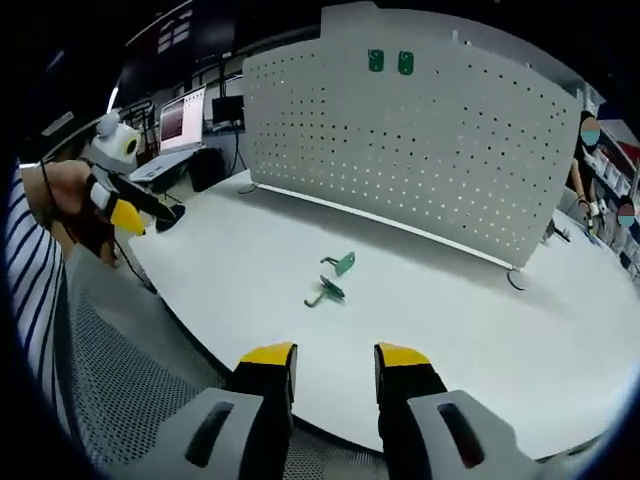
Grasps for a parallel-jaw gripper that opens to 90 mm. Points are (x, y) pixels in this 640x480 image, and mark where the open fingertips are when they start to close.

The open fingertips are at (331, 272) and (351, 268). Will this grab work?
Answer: No

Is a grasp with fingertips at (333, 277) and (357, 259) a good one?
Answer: Yes

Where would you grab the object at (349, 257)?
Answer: [[326, 279], [361, 255]]

